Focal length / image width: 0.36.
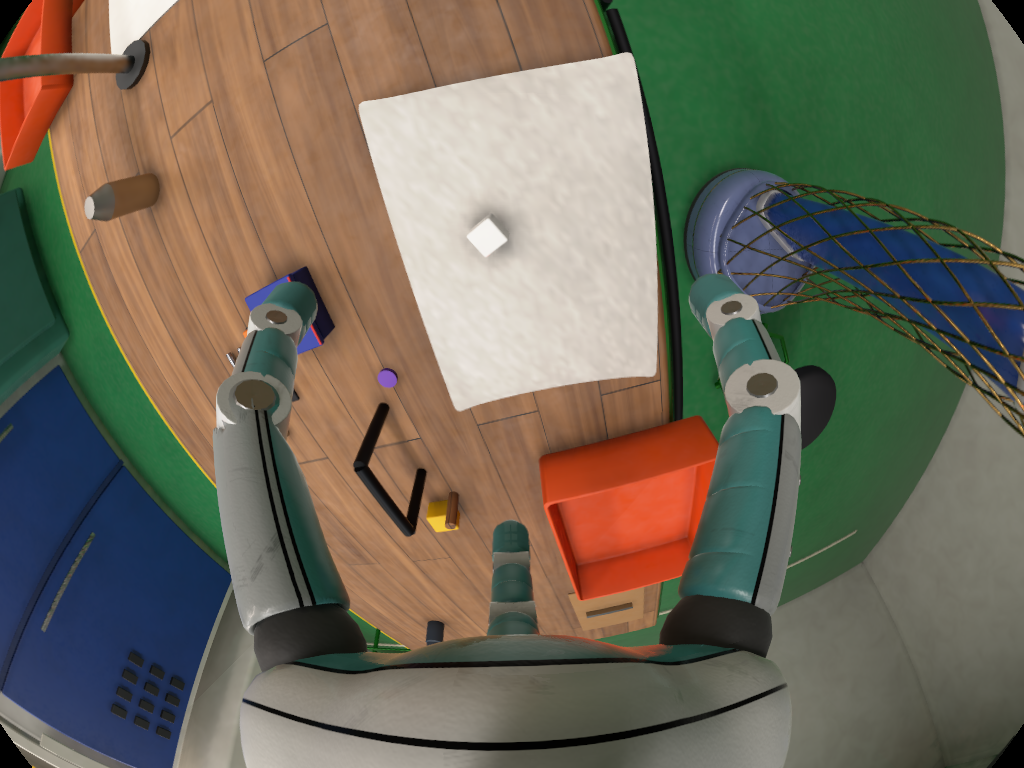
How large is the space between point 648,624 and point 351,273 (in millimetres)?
1786

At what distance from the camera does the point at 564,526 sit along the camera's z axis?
874 millimetres

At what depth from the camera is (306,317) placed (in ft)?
0.334

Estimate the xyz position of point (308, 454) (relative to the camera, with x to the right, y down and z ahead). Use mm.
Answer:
(-463, 160, 746)

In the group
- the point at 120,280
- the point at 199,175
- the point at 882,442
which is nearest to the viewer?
the point at 199,175

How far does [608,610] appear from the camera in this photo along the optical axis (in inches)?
46.84

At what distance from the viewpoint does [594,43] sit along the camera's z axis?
0.354m

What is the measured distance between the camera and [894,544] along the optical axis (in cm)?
289.9

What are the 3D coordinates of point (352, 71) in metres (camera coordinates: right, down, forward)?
(-0.229, -0.449, 0.363)

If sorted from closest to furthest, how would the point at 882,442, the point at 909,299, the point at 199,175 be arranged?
the point at 199,175
the point at 909,299
the point at 882,442

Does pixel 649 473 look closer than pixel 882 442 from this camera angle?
Yes

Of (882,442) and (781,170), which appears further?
(882,442)

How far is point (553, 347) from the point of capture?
0.596m

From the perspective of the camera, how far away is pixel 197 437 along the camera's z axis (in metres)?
0.723

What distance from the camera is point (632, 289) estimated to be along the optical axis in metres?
0.544

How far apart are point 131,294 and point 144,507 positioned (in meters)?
2.846

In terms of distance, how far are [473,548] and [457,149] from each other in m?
0.921

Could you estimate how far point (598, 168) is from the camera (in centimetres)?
43.2

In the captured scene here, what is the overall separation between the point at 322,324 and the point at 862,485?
416.0 cm

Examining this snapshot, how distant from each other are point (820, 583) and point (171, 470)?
787.5 centimetres

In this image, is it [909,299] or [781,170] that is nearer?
[909,299]

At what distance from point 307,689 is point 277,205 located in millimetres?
645

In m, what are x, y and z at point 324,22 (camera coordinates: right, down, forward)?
(-0.277, -0.535, 0.307)
